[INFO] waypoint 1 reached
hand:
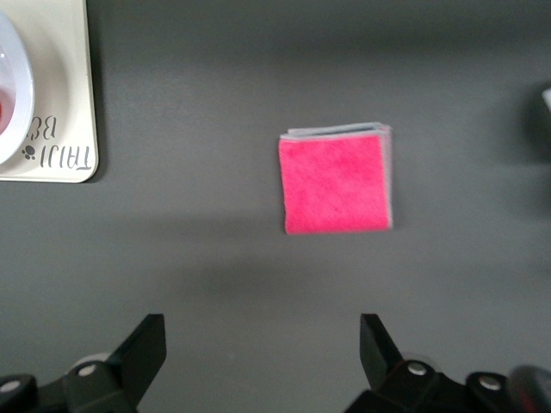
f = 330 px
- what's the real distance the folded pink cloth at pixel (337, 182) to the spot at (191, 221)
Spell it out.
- one hundred ninety-one millimetres
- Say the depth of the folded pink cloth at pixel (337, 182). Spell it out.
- three hundred seventy-seven millimetres
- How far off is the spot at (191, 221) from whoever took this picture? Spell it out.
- four hundred twenty-nine millimetres
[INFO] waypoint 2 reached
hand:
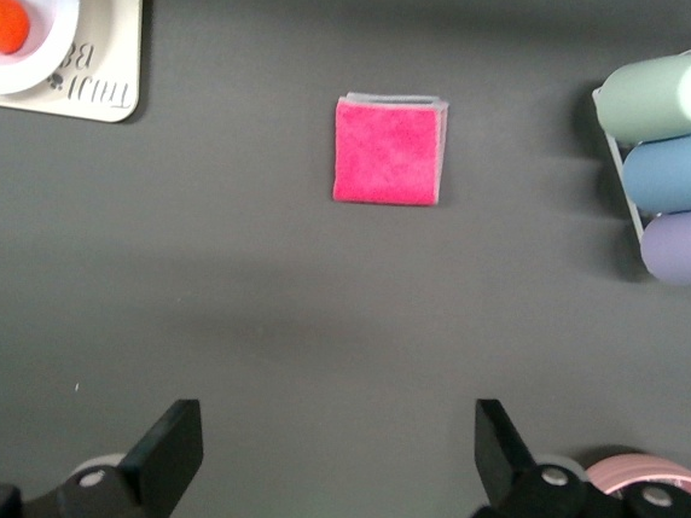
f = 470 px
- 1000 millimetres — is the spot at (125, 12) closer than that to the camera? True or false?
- true
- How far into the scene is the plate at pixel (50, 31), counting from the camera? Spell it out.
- five hundred fifty-five millimetres
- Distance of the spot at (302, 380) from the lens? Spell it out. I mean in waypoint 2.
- six hundred fourteen millimetres
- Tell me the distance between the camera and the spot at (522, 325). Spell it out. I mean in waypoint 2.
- five hundred sixty-five millimetres
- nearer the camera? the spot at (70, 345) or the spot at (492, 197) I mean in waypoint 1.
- the spot at (492, 197)
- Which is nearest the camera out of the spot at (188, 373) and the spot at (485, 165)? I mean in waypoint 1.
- the spot at (485, 165)
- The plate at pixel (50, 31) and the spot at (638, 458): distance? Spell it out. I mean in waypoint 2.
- eight hundred sixty-nine millimetres
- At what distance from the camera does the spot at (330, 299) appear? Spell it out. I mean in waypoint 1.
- four hundred eighteen millimetres
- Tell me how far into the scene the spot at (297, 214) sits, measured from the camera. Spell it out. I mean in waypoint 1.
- three hundred eighty-nine millimetres
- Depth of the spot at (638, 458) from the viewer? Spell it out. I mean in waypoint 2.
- five hundred fifty-two millimetres
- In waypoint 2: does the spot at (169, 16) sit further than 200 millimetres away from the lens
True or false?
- true
